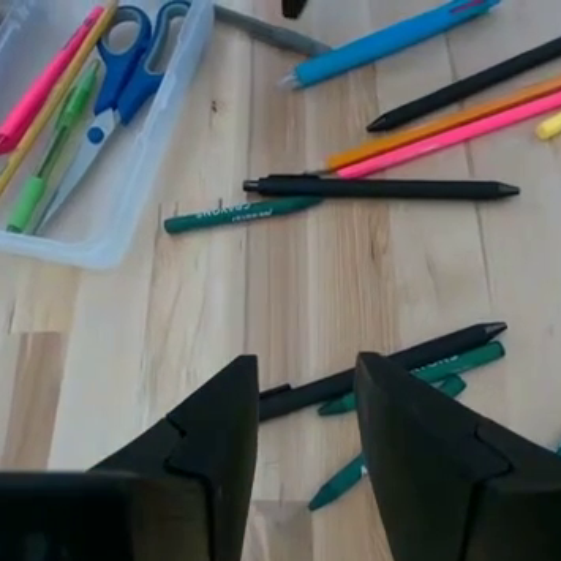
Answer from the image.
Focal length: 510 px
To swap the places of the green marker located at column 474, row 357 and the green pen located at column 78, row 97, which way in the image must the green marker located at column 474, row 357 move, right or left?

left

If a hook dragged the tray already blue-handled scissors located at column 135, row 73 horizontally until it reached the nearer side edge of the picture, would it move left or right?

left

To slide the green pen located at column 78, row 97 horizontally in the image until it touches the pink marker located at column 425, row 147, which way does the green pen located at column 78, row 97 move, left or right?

right

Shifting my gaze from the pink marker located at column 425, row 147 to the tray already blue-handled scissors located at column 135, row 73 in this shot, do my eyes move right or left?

left

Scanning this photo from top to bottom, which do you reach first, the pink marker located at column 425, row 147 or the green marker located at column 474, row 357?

the pink marker

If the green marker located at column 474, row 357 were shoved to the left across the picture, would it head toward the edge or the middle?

the middle

